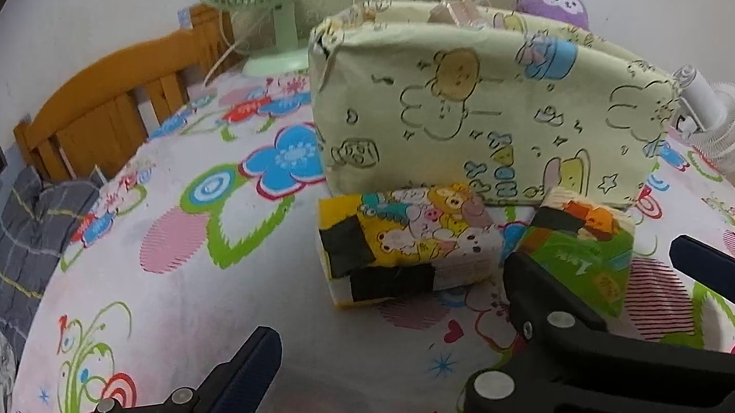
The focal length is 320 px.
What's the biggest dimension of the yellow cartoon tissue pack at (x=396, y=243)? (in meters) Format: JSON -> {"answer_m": 0.073}
